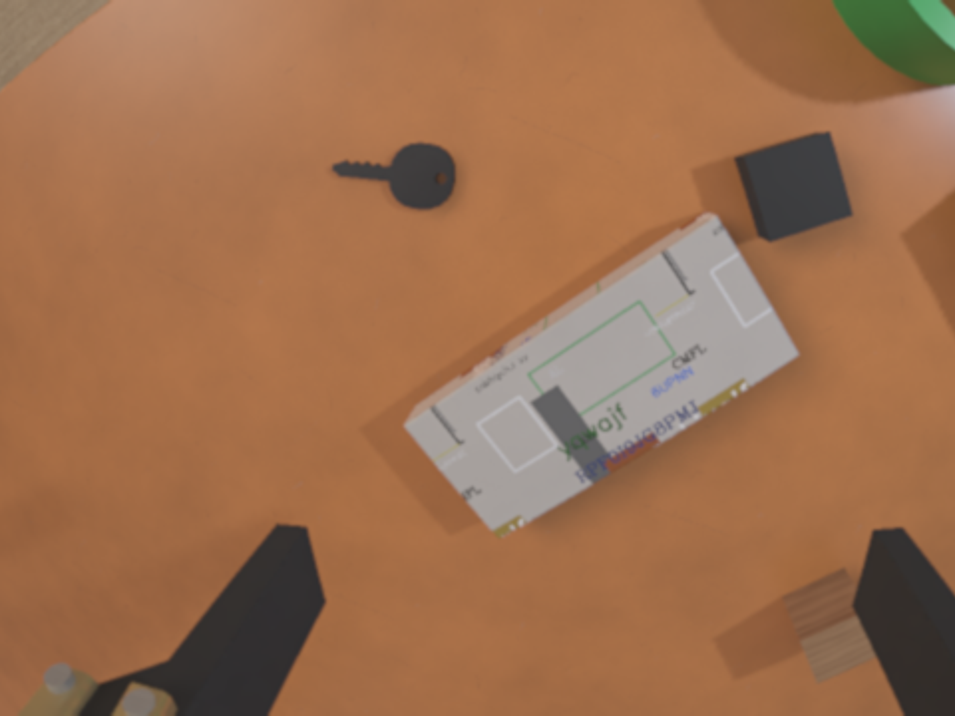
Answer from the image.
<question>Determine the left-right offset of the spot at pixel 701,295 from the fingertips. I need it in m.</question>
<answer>Right: 0.036 m</answer>
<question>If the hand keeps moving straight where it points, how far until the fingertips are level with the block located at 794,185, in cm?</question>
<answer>12.2 cm</answer>
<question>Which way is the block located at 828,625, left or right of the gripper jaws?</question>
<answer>Right</answer>
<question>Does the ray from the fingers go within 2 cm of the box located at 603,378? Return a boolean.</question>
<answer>True</answer>
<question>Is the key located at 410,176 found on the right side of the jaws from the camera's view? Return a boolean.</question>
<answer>False</answer>
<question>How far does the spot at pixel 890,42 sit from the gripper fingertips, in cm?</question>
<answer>19.2 cm</answer>
